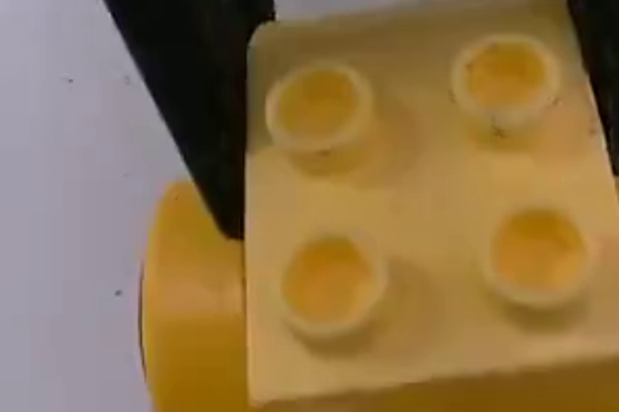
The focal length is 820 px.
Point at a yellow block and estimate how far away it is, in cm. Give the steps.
Position in the image: (442, 281)
Opposite edges: (245, 242), (616, 191)
Size in the image = √((616 − 245)² + (242 − 191)²) = 374 px
Real size ≈ 3.2 cm
Distance = focal length × real size / size in the image = 820 × 3.2 / 374 = 7.0 cm
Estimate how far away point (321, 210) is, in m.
0.07
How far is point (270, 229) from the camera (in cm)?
7.2
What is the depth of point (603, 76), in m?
0.07
